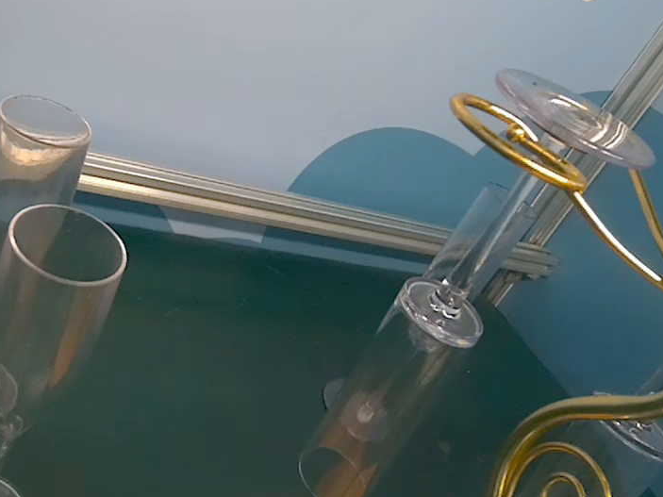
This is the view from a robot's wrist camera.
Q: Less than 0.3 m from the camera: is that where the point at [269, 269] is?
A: No.
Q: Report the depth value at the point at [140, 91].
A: 0.590 m.
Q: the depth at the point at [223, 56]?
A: 0.611 m.
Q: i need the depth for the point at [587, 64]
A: 0.860 m.
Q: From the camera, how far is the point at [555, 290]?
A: 0.991 m.
